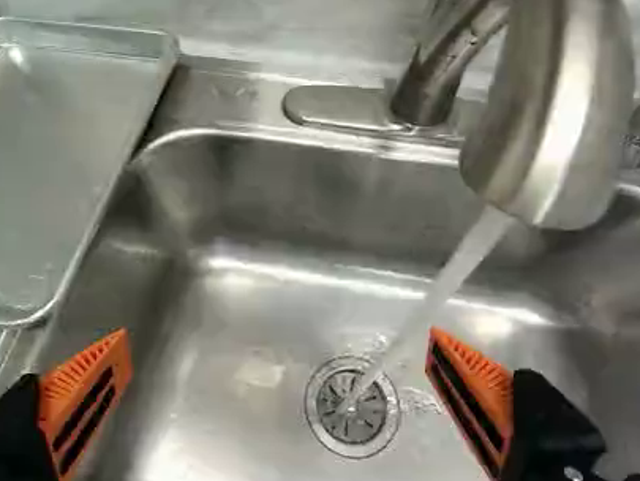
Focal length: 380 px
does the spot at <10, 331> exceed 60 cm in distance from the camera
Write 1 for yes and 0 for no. 0
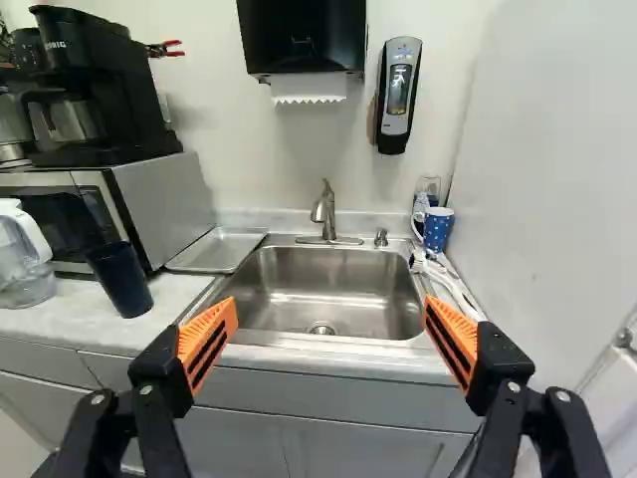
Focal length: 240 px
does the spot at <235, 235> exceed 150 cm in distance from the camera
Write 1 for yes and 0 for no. 0
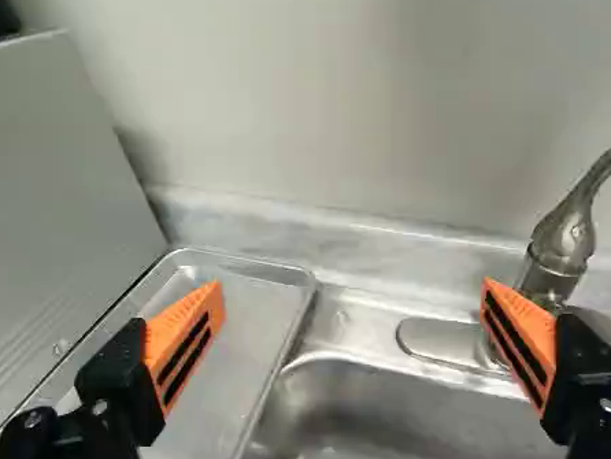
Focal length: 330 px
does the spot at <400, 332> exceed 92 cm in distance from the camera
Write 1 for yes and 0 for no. 0
